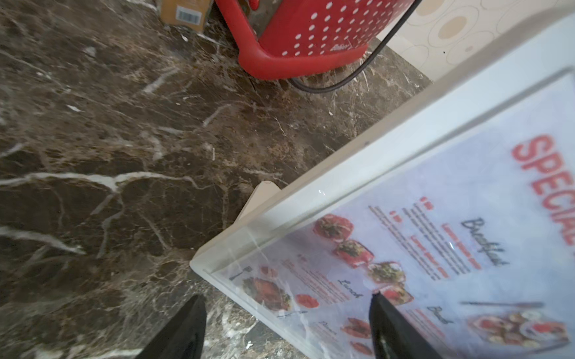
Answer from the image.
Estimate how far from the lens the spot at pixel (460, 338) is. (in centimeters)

12.4 centimeters

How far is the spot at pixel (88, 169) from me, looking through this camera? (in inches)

6.2 inches

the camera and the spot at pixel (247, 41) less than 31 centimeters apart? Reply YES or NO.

YES

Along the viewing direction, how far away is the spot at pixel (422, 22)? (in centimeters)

53.5 centimeters

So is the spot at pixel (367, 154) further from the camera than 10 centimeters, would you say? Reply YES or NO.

NO

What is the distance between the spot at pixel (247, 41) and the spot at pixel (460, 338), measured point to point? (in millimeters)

278 millimeters

